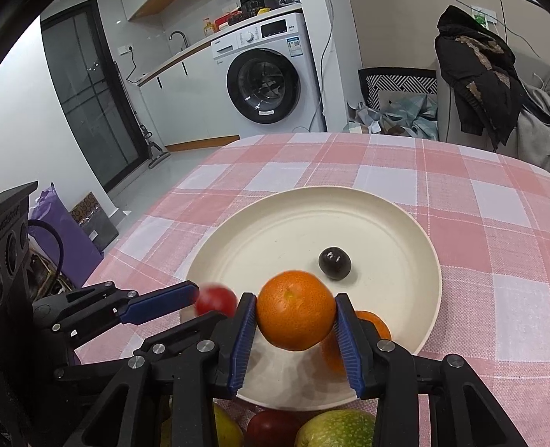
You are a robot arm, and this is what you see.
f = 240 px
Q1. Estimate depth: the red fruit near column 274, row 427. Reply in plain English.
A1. It's about 3.5in away.

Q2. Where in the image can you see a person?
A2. The camera can't see the person from here.

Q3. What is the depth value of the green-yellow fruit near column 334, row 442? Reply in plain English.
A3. The green-yellow fruit near column 334, row 442 sits about 2.5in away.

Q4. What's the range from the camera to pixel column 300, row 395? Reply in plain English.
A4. 4.4in or so.

